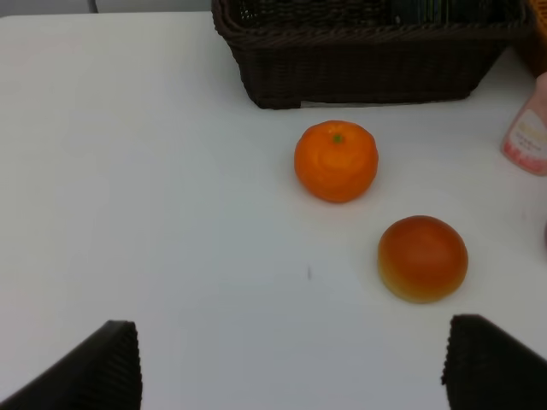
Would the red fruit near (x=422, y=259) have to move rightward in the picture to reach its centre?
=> no
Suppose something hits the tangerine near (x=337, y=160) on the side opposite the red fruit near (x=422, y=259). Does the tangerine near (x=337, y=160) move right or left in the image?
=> right
